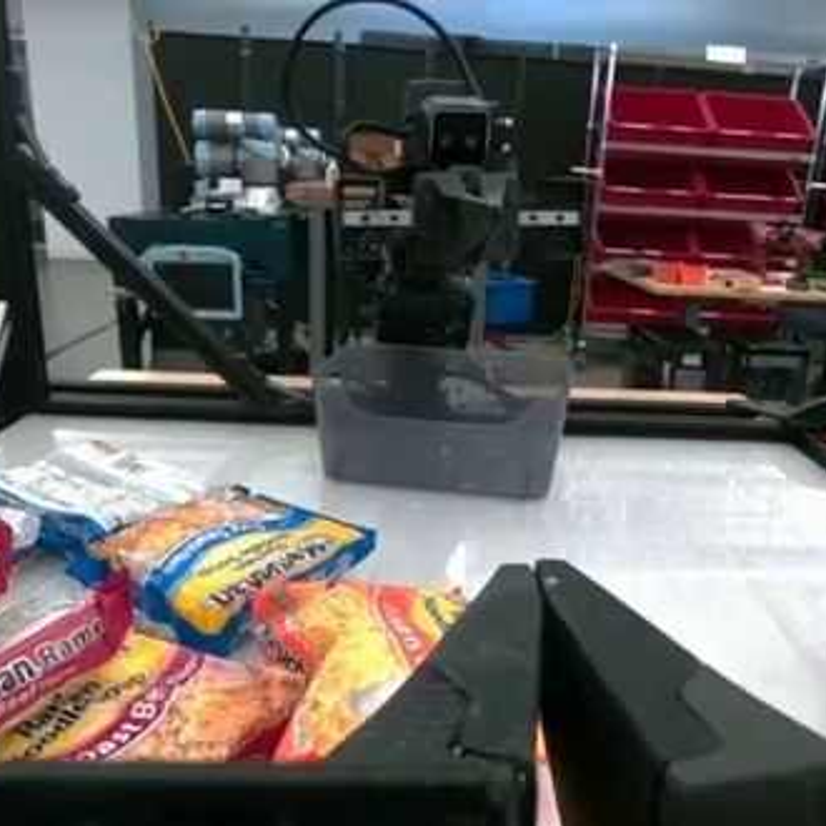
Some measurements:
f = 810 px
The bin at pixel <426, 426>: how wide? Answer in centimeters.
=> My estimate is 18.4 centimeters.
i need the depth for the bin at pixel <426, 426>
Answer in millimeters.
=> The depth is 598 millimeters.
